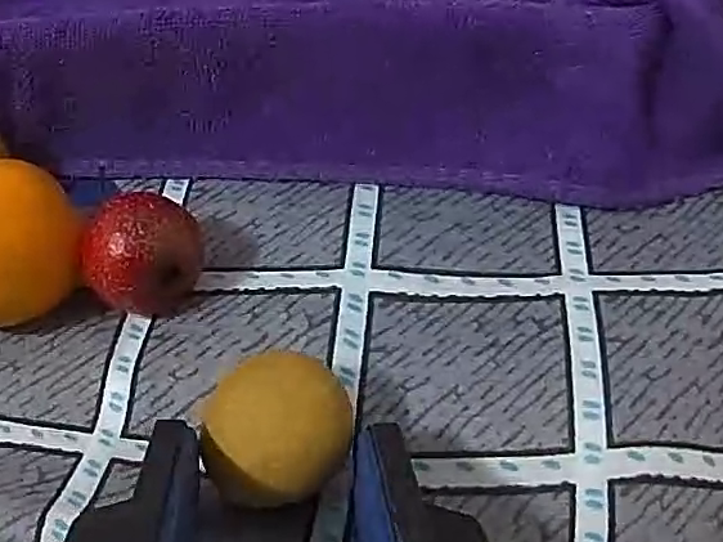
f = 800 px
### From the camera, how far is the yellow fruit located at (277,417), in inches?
4.6 inches.

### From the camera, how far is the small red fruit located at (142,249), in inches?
5.8 inches.

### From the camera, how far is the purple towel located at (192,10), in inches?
6.3 inches.

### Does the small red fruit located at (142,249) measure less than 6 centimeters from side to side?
Yes.

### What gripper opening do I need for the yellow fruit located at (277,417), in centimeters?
2.3 centimeters.

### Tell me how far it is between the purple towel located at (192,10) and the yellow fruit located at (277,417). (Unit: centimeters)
8.8 centimeters.

